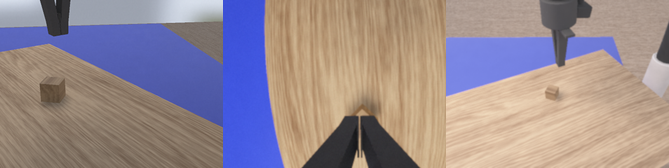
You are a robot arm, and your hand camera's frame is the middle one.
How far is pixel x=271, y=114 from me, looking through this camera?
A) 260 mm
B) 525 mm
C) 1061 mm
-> A
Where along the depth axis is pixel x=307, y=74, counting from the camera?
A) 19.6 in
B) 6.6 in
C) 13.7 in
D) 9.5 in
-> D
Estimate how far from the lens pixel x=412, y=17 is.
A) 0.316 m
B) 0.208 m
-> B
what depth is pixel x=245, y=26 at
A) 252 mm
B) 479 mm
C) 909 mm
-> A
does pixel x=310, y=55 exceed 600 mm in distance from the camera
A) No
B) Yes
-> A
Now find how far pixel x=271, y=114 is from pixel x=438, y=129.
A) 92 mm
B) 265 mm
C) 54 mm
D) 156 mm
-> B
